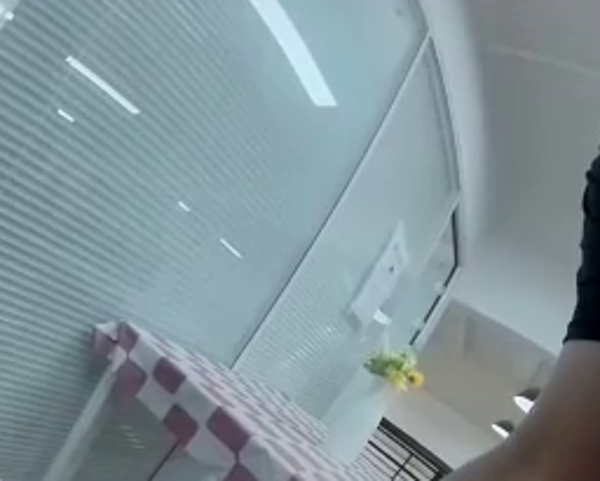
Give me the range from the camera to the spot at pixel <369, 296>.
1963mm
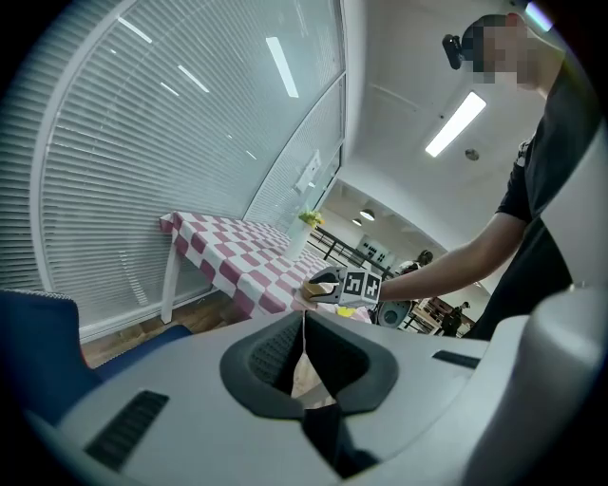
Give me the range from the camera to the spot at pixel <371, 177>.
2860mm
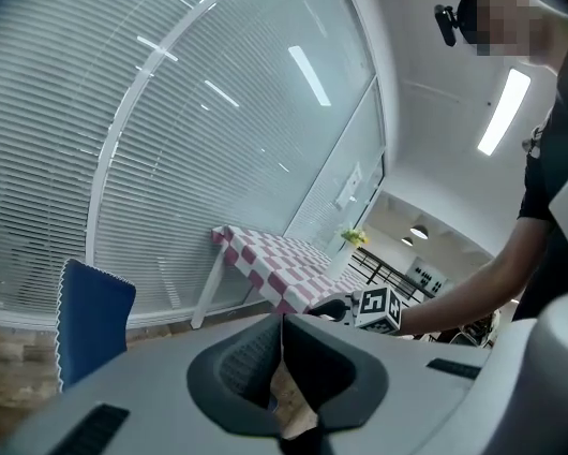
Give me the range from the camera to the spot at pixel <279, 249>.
903mm
